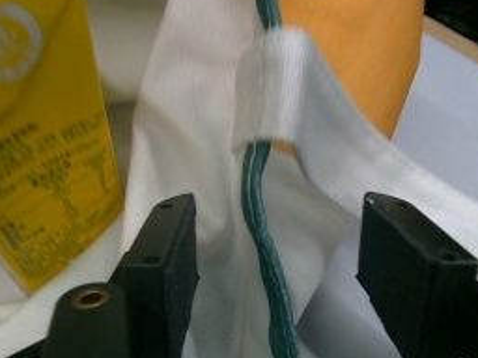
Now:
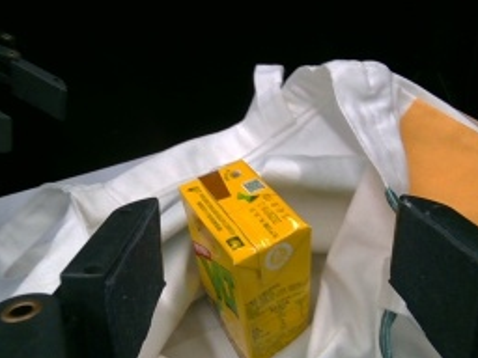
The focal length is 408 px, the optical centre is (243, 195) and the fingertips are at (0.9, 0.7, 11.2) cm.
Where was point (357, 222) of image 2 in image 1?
[186, 18]
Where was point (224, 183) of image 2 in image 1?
out of view
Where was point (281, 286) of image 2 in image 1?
[41, 129]
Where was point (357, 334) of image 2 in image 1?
[202, 206]
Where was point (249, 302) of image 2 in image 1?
out of view
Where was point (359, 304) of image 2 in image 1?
[201, 156]
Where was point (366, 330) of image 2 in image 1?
[217, 197]
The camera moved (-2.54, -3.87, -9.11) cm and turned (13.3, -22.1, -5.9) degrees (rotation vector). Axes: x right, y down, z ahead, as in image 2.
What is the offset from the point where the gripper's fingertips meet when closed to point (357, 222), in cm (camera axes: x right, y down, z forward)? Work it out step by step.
Same point in image 1: (186, 18)
Lens distortion: small
With the camera's turn undone = (186, 18) rotated by (-13.3, 22.1, 5.9) degrees = (358, 123)
Shift in y = 123 - 222 = -99 px
Pixels from centre = 123 - 195 = -72 px
Depth = (focal length * move down - pixels from centre * move ahead) / shift = (408 * (-3.87) - (-72) * (-9.11)) / (-99) = (-1578.96 - 655.92) / (-99) = -2234.88 / (-99) = 22.6 cm
Right of the camera = (x - centre x) * depth / focal length = (357 - 243) * 22.6 / 408 = 6.3 cm
Down from the camera = (y - centre y) * depth / focal length = (222 - 195) * 22.6 / 408 = 1.5 cm
From the fingertips = (right, down, depth) - fingertips = (6.3, 1.5, 22.6) - (0.9, 0.7, 11.2) = (5.4, 0.8, 11.4) cm
Between the fingers? no
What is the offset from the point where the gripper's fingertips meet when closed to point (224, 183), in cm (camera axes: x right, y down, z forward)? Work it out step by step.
Same point in image 1: out of view, so can't triangulate
Estimated depth ≈ 20.9 cm
Right of the camera = (x - centre x) * depth / focal length = (224 - 243) * 20.9 / 408 = -1.0 cm
Down from the camera = (y - centre y) * depth / focal length = (183 - 195) * 20.9 / 408 = -0.6 cm
From the fingertips = (right, down, depth) - fingertips = (-1.0, -0.6, 20.9) - (0.9, 0.7, 11.2) = (-1.9, -1.3, 9.7) cm
Between the fingers? no
